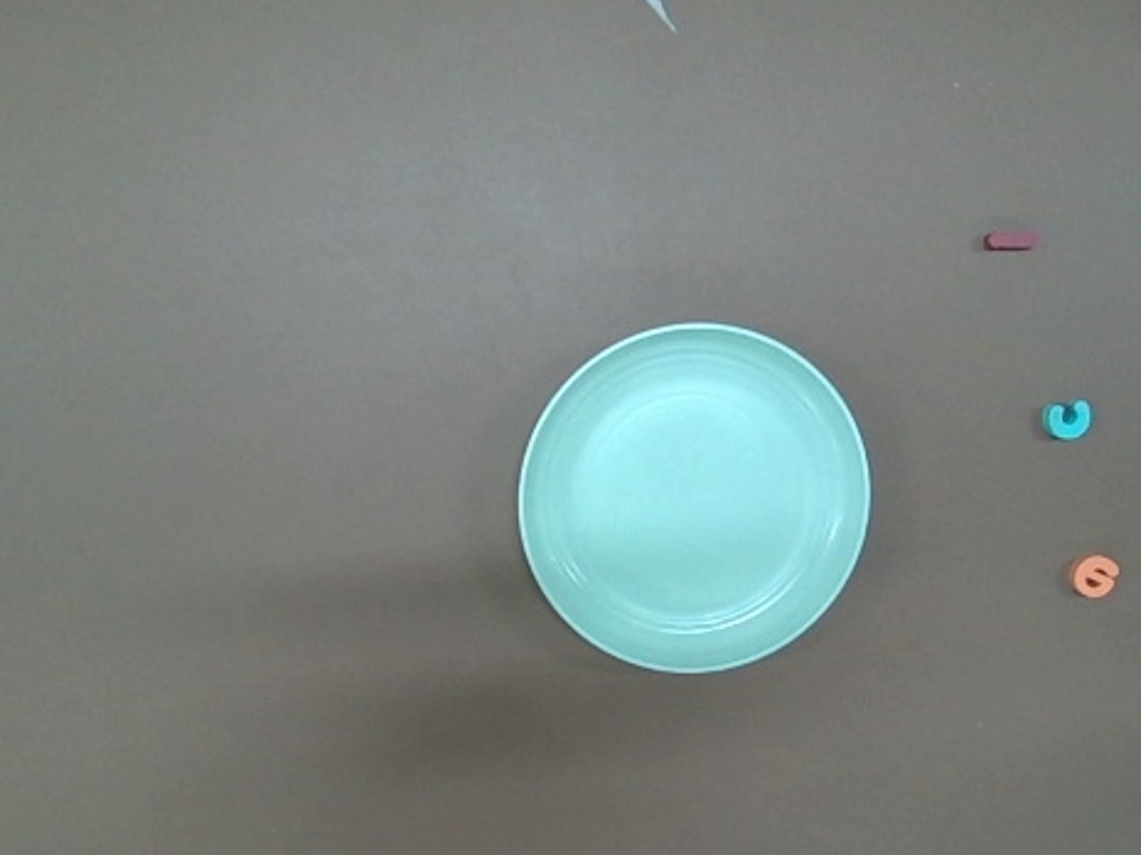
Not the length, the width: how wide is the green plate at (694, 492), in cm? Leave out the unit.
19.6

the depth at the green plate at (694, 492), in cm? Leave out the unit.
55.2

